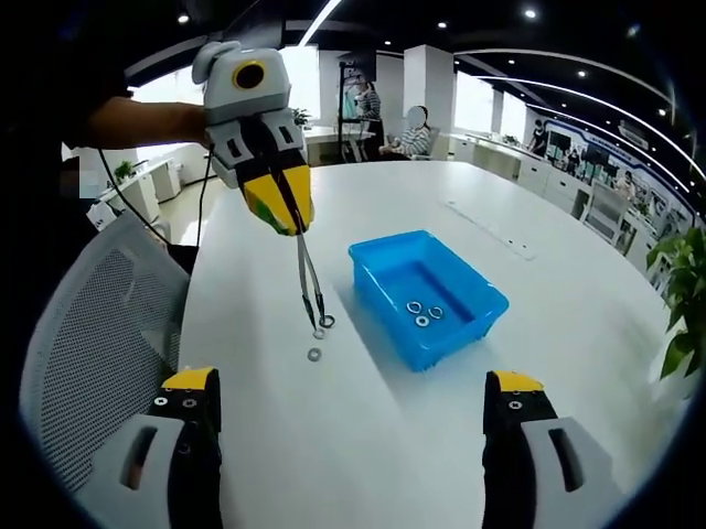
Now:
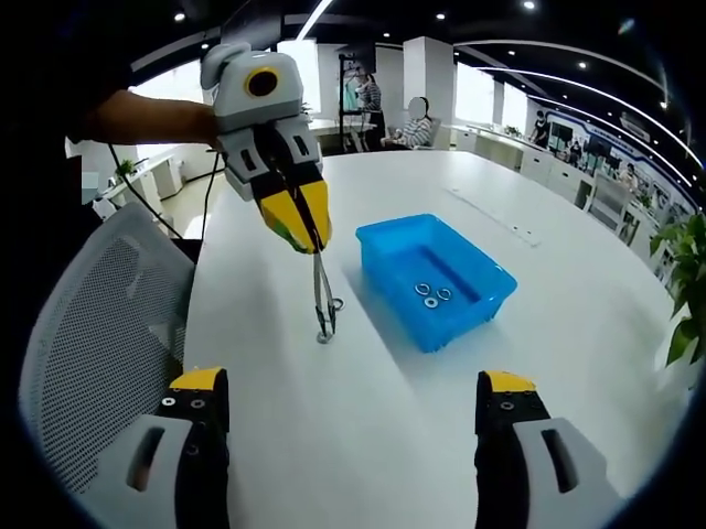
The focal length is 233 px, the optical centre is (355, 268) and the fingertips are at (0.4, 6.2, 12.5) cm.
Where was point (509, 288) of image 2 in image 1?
[500, 307]
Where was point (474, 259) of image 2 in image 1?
[467, 277]
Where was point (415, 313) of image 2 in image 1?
[406, 332]
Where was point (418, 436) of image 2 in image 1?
[406, 453]
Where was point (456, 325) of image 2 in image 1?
[446, 344]
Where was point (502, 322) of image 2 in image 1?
[494, 340]
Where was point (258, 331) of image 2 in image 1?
[250, 343]
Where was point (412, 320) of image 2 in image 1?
[402, 338]
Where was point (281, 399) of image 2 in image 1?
[272, 411]
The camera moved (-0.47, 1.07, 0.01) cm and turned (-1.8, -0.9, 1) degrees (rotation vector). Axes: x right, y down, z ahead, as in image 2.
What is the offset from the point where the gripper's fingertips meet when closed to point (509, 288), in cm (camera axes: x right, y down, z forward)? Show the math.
In image 1: (500, 307)
Lens distortion: too large to triangulate
Depth ~ 19.9 cm
Right of the camera ~ 15.6 cm
Down from the camera ~ 2.0 cm
Offset = (right, down, depth) - fingertips = (15.6, 2.0, 19.9) - (0.4, 6.2, 12.5) = (15.2, -4.2, 7.4) cm
Would the fingertips close on that exact spot? no
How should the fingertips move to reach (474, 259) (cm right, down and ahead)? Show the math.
In image 1: (467, 277)
Lens distortion: small
Without the rotation = (467, 277) rotated by (1.8, 0.9, -1) degrees = (472, 268)
Parallax in y = 268 - 259 = 9 px, too small to triangulate
Depth ~ 25.4 cm
Right of the camera ~ 14.4 cm
Down from the camera ~ -1.1 cm
Offset = (right, down, depth) - fingertips = (14.4, -1.1, 25.4) - (0.4, 6.2, 12.5) = (14.0, -7.3, 12.9) cm
Would the fingertips close on that exact spot? no
